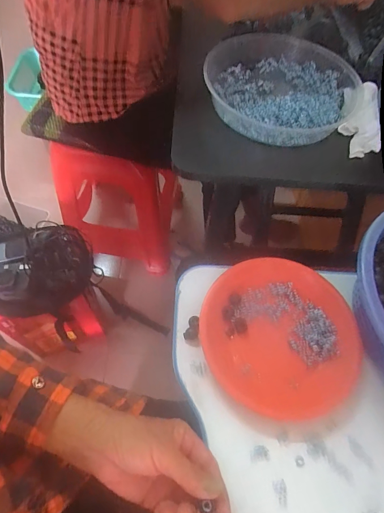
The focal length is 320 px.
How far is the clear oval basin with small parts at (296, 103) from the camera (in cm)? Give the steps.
Opposite edges: (206, 86), (362, 86)
True size ≈ 24.4 cm
Size in the image = 362 - 206 = 156 px
Depth = focal length · true size / size in the image = 320 · 24.4 / 156 = 50.1 cm
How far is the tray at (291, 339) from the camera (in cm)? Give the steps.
Opposite edges: (199, 339), (361, 340)
True size ≈ 20.5 cm
Size in the image = √((361 - 199)² + (340 - 339)²) = 162 px
Depth = focal length · true size / size in the image = 320 · 20.5 / 162 = 40.5 cm
